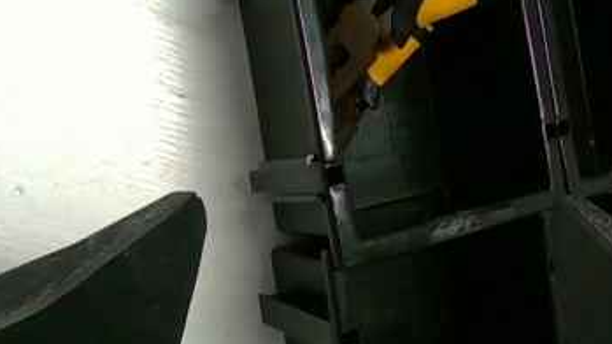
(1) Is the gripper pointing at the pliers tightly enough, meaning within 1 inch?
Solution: nope
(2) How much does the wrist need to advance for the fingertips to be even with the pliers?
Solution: 5.7 inches.
